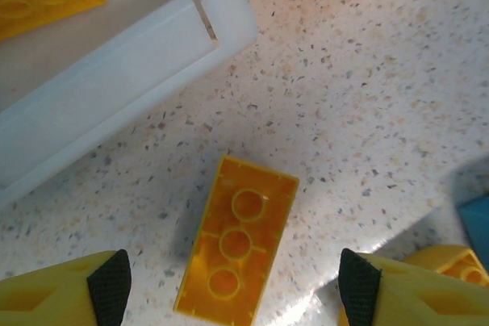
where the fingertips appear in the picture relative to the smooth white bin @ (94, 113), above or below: below
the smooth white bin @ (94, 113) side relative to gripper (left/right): left
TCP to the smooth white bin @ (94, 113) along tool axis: 3.1 centimetres
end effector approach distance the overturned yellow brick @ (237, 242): 2.6 centimetres
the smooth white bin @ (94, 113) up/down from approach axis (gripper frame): up by 3.7 centimetres
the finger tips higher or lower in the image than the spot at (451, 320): higher
